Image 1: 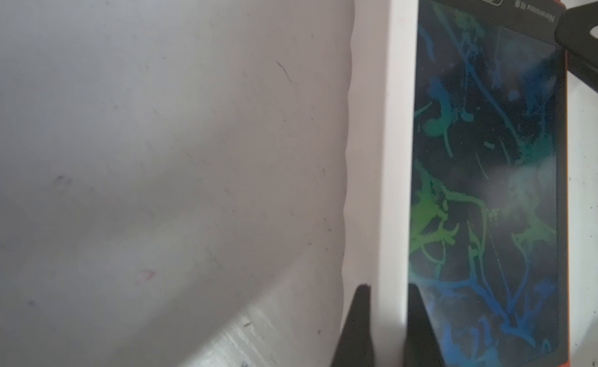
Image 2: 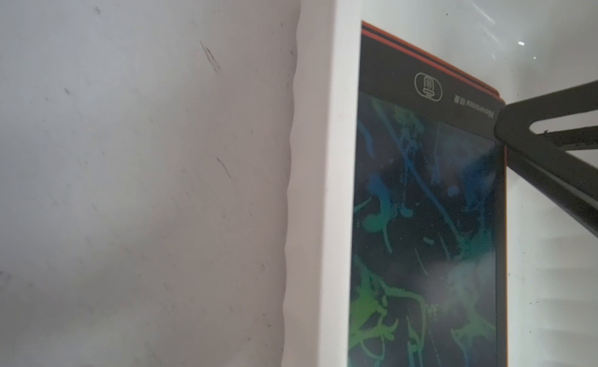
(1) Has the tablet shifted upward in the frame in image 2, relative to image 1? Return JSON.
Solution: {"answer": "no"}
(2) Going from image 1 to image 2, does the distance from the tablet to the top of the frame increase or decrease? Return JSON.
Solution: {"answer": "increase"}
